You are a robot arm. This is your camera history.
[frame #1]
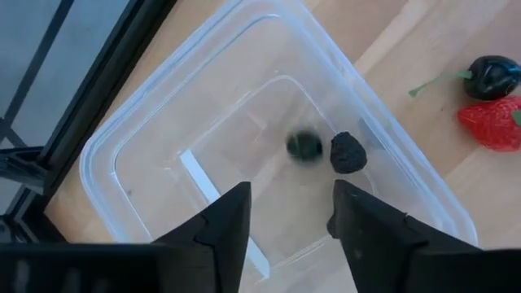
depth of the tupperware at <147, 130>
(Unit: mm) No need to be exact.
roughly 233 mm
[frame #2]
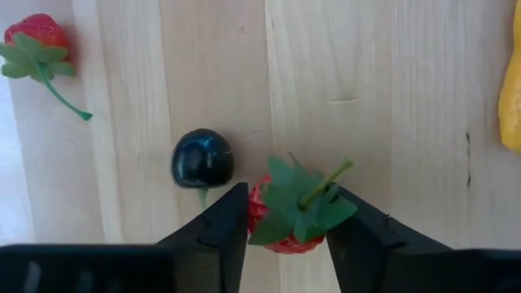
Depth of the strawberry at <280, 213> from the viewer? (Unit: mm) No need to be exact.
roughly 85 mm
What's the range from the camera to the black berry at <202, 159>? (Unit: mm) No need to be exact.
roughly 100 mm
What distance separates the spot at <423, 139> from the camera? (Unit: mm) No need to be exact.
roughly 99 mm
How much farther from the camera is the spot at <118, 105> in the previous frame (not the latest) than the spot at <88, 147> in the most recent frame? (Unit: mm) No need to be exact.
105 mm
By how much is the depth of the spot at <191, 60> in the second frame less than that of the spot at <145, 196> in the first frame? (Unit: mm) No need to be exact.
121 mm
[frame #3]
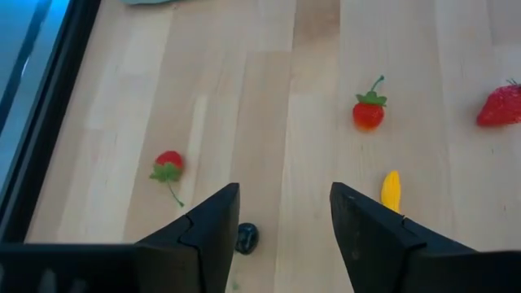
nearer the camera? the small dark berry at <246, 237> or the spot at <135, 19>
the small dark berry at <246, 237>
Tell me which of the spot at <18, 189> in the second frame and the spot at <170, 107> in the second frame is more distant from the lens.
the spot at <18, 189> in the second frame
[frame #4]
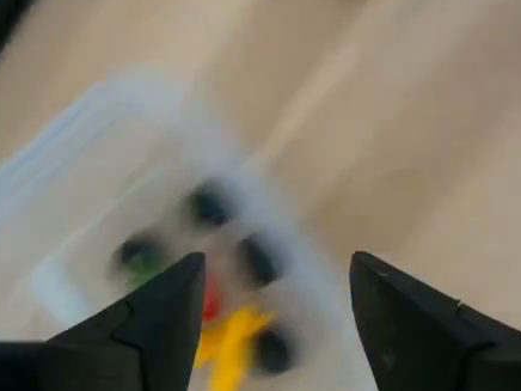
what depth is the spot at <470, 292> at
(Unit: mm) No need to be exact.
roughly 205 mm
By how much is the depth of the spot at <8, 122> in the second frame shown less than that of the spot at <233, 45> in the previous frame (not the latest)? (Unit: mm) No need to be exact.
142 mm
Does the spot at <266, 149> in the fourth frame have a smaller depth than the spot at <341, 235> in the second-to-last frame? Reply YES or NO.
NO
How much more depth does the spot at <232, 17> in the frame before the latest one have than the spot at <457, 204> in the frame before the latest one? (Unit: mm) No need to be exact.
roughly 83 mm
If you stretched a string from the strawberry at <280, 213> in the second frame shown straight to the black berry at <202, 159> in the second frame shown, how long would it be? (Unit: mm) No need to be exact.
roughly 37 mm
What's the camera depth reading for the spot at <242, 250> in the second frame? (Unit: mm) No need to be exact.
roughly 85 mm
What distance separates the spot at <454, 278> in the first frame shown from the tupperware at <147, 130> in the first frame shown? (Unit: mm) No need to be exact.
roughly 236 mm
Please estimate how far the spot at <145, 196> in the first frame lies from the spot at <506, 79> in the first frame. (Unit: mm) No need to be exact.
roughly 272 mm
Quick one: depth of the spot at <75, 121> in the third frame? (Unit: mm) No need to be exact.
roughly 282 mm
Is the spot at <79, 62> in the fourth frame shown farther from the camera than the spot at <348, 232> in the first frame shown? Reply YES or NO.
YES
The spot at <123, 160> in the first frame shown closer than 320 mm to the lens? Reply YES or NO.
YES
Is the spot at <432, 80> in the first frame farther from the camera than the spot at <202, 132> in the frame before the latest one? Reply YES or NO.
NO
